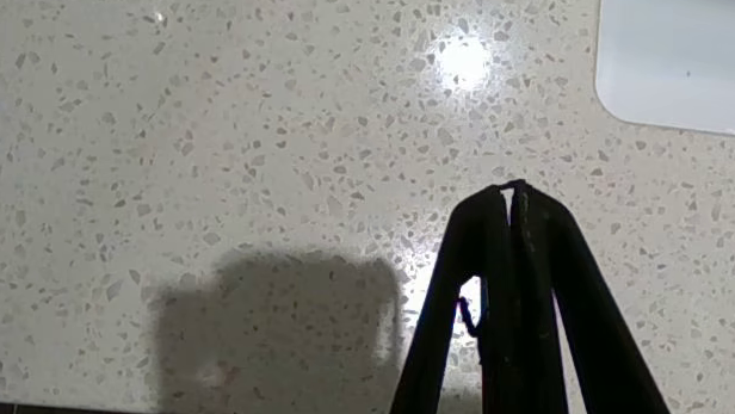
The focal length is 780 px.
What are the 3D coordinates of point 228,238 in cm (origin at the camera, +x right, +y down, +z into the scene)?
(-5.1, 1.2, 29.7)

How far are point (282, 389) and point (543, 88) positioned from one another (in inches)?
6.02

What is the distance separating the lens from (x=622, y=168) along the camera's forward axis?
0.30 m

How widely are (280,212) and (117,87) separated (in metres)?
0.08

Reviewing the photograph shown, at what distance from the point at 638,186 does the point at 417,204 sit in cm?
8.8

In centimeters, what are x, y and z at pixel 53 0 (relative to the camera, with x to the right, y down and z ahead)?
(-11.7, -7.7, 31.0)

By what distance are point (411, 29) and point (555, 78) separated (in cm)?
6.0

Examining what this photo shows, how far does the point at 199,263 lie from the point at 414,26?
12.2cm

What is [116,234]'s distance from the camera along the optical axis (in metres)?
0.30

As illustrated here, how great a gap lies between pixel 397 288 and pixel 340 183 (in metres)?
0.04

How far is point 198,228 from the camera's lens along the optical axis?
0.30 m

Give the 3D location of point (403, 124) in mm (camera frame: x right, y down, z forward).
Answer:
(15, -31, 302)

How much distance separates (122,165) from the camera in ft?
0.99

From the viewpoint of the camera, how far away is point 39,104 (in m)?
0.30

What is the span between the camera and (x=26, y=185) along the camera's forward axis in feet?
0.98

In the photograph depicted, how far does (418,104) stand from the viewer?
0.30 meters

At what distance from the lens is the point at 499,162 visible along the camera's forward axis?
11.77 inches

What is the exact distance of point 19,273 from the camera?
0.970 feet
